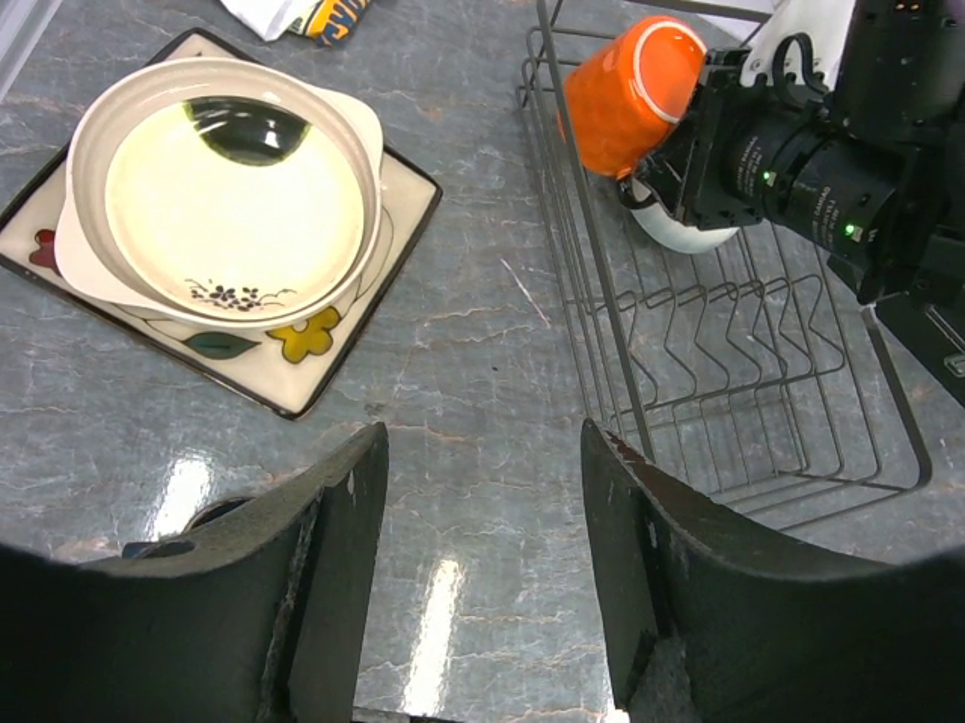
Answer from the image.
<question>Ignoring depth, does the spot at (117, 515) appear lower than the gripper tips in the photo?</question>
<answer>yes</answer>
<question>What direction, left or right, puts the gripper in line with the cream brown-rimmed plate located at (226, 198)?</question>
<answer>left</answer>
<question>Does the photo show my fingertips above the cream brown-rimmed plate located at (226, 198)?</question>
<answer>no</answer>
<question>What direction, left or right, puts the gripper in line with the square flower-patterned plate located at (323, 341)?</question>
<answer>left</answer>
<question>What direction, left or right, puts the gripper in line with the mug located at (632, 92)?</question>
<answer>right</answer>
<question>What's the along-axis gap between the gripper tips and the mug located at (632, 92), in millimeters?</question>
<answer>about 301 millimeters</answer>
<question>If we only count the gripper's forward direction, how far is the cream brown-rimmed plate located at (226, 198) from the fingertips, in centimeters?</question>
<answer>about 25 centimeters</answer>
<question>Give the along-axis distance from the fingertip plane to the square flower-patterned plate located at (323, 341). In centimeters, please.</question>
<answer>about 18 centimeters</answer>
